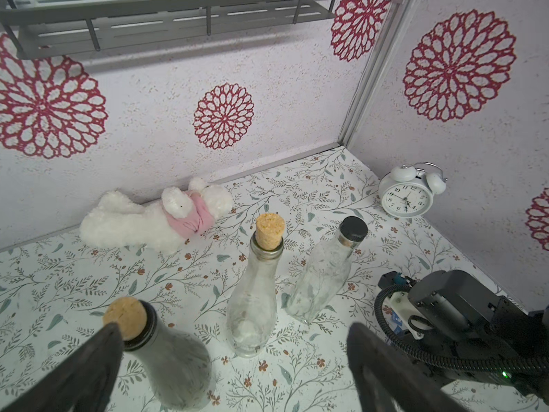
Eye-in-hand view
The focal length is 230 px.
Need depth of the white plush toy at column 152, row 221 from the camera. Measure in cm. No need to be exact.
approx. 43 centimetres
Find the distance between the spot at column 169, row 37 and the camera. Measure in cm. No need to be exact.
approx. 29 centimetres
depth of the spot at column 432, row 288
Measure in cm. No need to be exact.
approx. 31 centimetres
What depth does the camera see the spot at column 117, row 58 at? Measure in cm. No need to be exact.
approx. 37 centimetres
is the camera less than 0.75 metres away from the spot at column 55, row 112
yep
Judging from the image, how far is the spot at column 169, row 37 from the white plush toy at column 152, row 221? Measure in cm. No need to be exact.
approx. 30 centimetres
